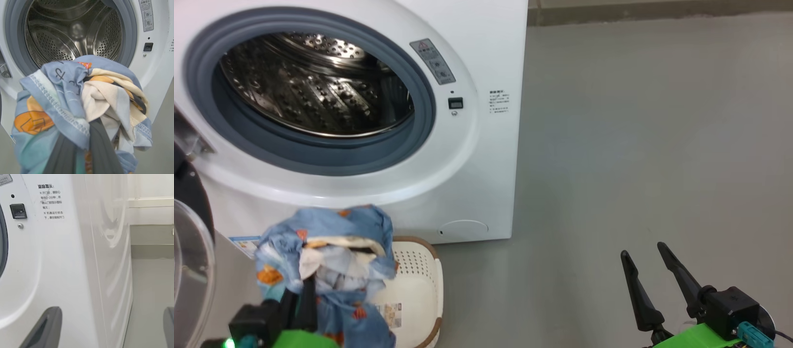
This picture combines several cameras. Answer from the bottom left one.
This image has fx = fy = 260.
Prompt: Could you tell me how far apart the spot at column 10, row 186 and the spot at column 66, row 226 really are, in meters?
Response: roughly 0.095m

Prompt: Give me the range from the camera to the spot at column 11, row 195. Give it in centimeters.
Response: The camera is 36.5cm from the spot at column 11, row 195.

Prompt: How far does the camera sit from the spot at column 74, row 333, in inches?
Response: I'd say 17.5in.

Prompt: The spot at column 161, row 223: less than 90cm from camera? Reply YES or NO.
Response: NO

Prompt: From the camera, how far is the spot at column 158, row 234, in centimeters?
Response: The camera is 116.3cm from the spot at column 158, row 234.

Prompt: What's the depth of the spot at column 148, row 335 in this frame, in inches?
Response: Roughly 28.8in.

